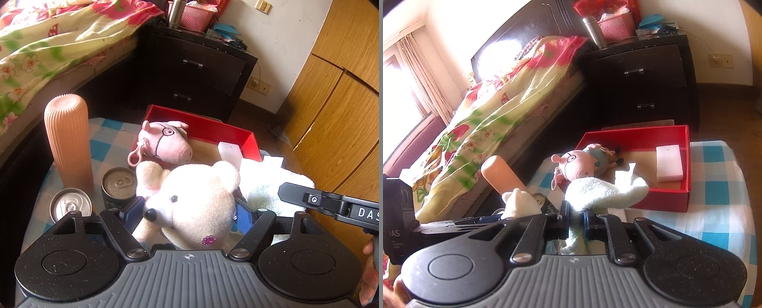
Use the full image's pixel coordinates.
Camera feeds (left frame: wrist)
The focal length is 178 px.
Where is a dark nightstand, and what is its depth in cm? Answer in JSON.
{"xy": [196, 69], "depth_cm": 74.1}
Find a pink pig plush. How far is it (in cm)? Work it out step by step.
Location: (166, 142)
Edges: (136, 143), (188, 143)
Span in pixels = 188 - 136 = 52 px
True span: about 8.7 cm
Depth = focal length * true span / span in pixels = 178 * 8.7 / 52 = 29.8 cm
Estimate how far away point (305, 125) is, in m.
0.87
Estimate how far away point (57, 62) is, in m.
0.28
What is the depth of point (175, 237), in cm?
12.0
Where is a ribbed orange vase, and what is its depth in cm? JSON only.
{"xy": [69, 142], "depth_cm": 17.5}
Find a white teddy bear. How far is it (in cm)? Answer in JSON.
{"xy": [201, 201], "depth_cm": 12.0}
